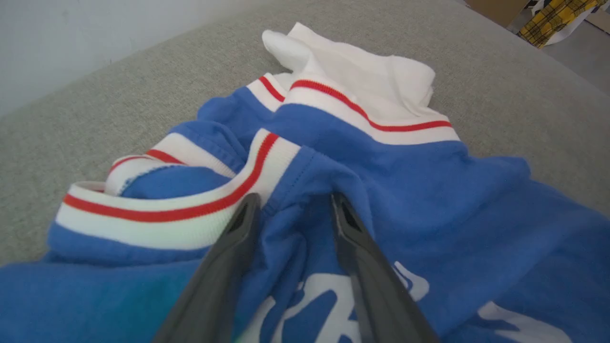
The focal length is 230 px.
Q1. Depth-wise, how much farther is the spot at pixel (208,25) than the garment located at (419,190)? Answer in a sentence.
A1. Relative to the garment located at (419,190), the spot at pixel (208,25) is further back by 9.6 centimetres.

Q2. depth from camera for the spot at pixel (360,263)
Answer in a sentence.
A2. The z-distance from the camera to the spot at pixel (360,263) is 7.2 centimetres.

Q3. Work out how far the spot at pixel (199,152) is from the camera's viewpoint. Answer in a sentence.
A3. The spot at pixel (199,152) sits 13.0 centimetres from the camera.

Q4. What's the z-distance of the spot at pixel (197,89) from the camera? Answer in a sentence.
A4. From where the picture was taken, the spot at pixel (197,89) is about 17.7 centimetres away.

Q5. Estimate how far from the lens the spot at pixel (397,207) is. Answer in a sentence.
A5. In camera coordinates, the spot at pixel (397,207) has a depth of 12.9 centimetres.

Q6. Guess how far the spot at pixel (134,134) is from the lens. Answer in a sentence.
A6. The distance between the lens and the spot at pixel (134,134) is 14.8 centimetres.

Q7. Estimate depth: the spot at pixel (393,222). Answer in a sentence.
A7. The distance between the camera and the spot at pixel (393,222) comes out to 12.4 centimetres.

